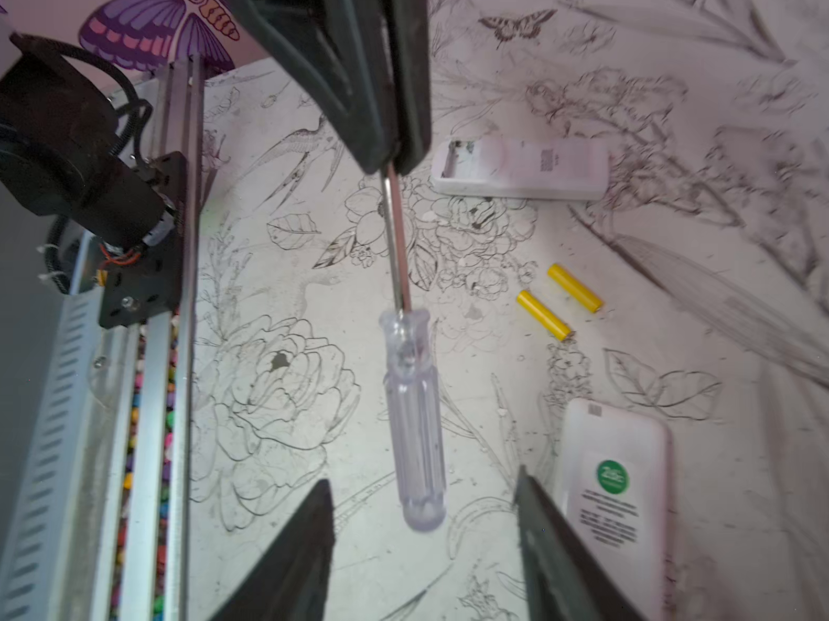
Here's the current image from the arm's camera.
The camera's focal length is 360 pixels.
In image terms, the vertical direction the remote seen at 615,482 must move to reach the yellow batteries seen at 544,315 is up.
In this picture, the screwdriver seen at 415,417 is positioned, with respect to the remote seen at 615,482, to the left.
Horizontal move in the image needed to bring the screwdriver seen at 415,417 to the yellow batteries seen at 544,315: right.
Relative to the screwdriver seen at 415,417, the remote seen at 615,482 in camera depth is farther.
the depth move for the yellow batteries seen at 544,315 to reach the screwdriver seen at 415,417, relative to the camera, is closer
